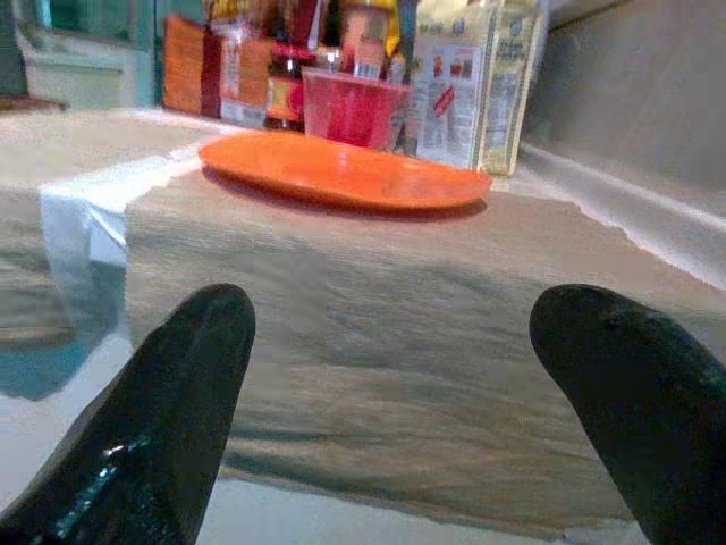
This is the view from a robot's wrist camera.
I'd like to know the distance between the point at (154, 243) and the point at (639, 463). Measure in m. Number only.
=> 0.225
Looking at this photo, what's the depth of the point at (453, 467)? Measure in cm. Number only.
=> 28.9
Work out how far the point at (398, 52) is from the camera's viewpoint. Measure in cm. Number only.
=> 61.8
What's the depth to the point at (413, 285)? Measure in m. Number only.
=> 0.239
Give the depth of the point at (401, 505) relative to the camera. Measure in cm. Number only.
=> 31.3
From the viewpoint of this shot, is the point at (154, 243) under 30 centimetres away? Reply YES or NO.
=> YES.
